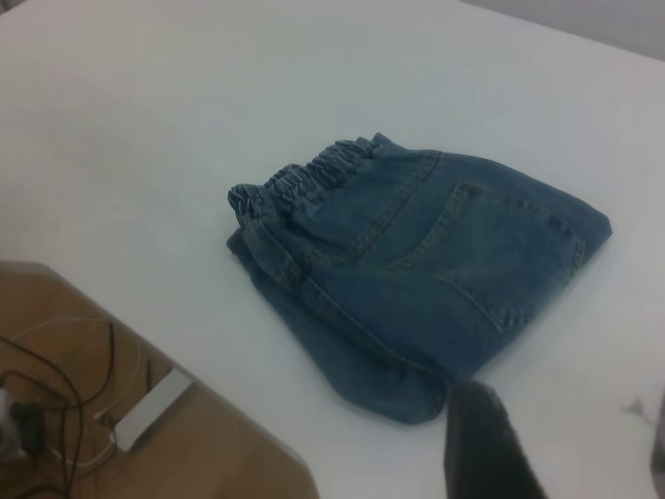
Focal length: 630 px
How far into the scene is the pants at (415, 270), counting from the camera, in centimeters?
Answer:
51.2
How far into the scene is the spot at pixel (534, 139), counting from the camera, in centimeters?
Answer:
61.8
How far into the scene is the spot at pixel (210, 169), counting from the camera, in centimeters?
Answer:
63.6
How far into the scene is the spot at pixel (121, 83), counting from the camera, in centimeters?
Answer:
73.5
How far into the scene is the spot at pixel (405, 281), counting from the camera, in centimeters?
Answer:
50.4
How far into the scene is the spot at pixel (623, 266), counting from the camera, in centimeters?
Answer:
51.8
